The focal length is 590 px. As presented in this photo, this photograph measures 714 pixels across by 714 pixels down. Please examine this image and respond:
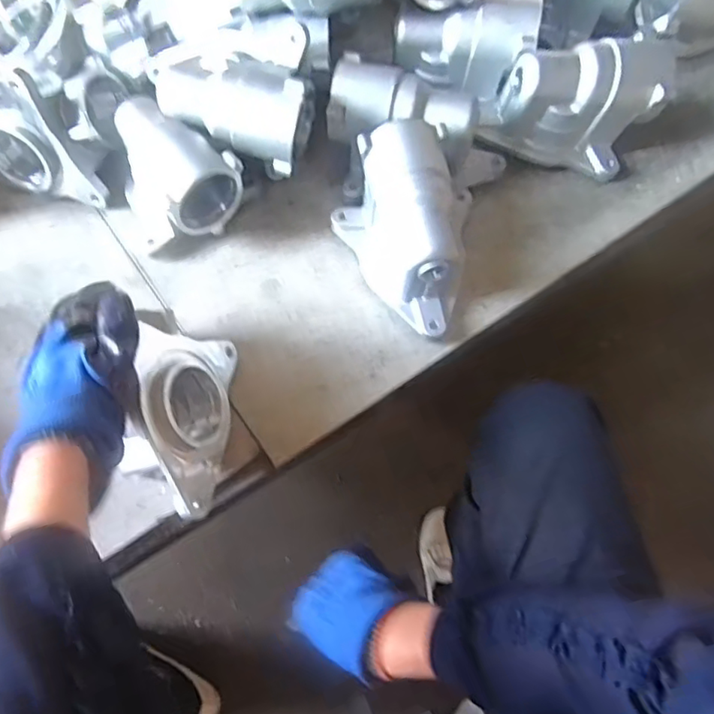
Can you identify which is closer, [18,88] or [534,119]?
[18,88]

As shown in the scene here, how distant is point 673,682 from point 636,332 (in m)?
0.95

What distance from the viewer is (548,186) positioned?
2.085 feet

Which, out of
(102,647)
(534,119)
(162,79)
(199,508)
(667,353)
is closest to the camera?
(102,647)

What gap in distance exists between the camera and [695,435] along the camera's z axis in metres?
1.12

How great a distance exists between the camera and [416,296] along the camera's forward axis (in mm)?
558

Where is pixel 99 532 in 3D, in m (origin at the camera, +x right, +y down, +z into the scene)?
(-0.222, 0.151, 0.480)

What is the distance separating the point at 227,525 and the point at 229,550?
3.9cm

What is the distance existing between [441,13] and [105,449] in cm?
52.7

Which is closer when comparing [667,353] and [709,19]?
[709,19]

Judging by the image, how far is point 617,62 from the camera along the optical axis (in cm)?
58.2

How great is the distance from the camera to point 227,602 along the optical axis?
86.1 centimetres

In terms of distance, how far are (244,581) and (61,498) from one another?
2.007 ft

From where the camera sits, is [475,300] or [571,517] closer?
[571,517]

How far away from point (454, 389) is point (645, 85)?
511 mm

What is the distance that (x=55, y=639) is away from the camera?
25.2 cm

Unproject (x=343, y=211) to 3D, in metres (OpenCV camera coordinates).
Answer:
(-0.015, -0.143, 0.598)

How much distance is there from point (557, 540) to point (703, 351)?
77.6 centimetres

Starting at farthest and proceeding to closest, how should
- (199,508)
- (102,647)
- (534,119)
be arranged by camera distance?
(534,119) > (199,508) > (102,647)

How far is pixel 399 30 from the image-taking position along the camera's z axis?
2.041ft

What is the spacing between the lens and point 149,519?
0.48 metres

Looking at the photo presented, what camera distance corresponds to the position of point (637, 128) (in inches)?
24.91

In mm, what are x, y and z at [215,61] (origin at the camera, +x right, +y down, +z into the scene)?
(-129, -265, 544)
